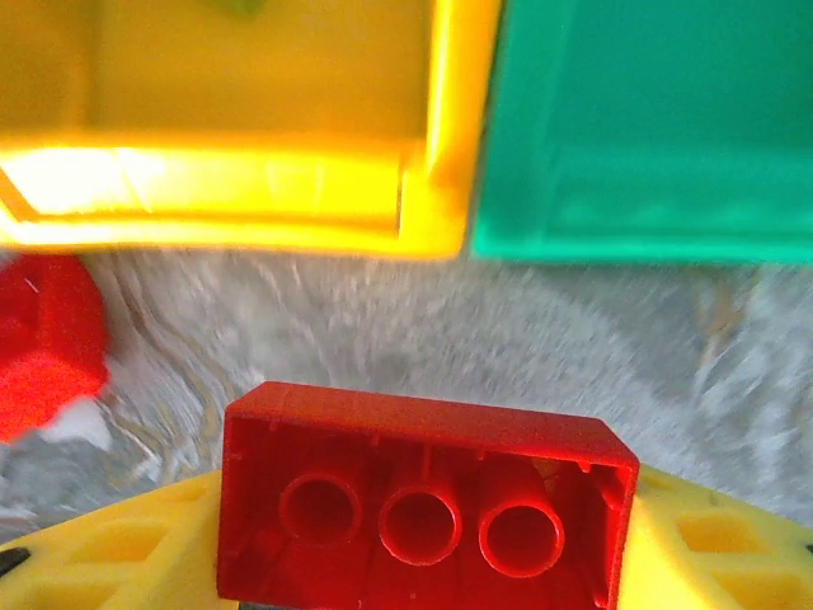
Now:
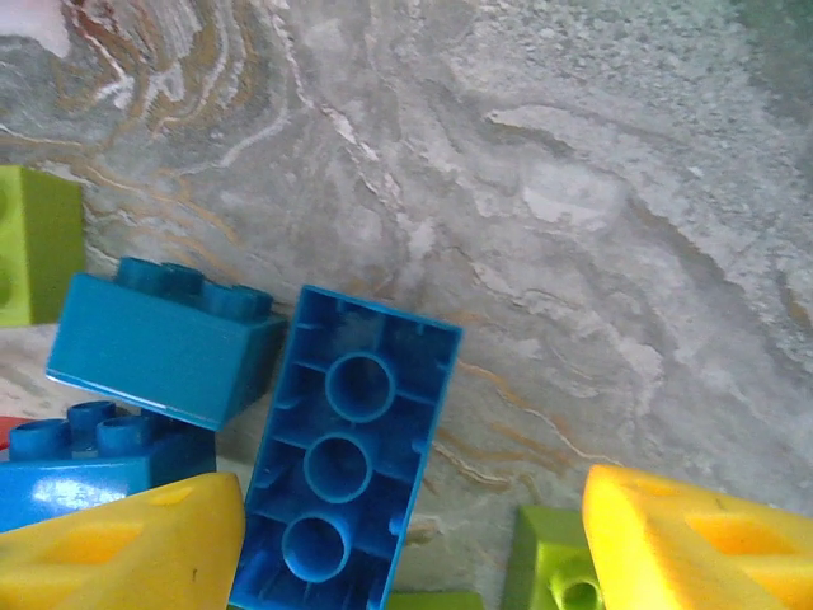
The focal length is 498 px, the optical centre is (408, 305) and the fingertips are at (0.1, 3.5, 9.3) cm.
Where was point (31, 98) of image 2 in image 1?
[88, 484]
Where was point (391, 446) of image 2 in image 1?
out of view
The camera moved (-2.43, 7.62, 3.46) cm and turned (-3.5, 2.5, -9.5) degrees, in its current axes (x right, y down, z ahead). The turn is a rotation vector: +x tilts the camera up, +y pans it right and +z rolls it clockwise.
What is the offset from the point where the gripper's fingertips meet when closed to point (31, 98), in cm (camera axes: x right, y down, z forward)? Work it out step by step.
In image 1: (88, 484)
Lens distortion: small
With the camera's turn undone = (88, 484) rotated by (3.5, -2.5, 9.5) degrees = (39, 398)
Shift in y = 398 - 98 = 300 px
Pixels from centre = 398 - 305 = 93 px
Depth = (focal length × move down - pixels from centre × move ahead) / shift = (498 × 7.62 - 93 × 3.46) / 300 = (3794.76 - 321.78) / 300 = 3472.98 / 300 = 11.6 cm
Right of the camera = (x - centre x) × depth / focal length = (31 - 408) × 11.6 / 498 = -8.8 cm
Down from the camera = (y - centre y) × depth / focal length = (98 - 305) × 11.6 / 498 = -4.8 cm
From the fingertips = (right, down, depth) - fingertips = (-8.8, -4.8, 11.6) - (0.1, 3.5, 9.3) = (-8.9, -8.3, 2.3) cm
Between the fingers? no
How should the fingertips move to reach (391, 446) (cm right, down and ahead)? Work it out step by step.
In image 1: out of view, so can't triangulate
Depth by eye ≈ 10.4 cm
Right of the camera = (x - centre x) × depth / focal length = (391 - 408) × 10.4 / 498 = -0.4 cm
Down from the camera = (y - centre y) × depth / focal length = (446 - 305) × 10.4 / 498 = 2.9 cm
From the fingertips = (right, down, depth) - fingertips = (-0.4, 2.9, 10.4) - (0.1, 3.5, 9.3) = (-0.5, -0.6, 1.1) cm
Between the fingers? maybe
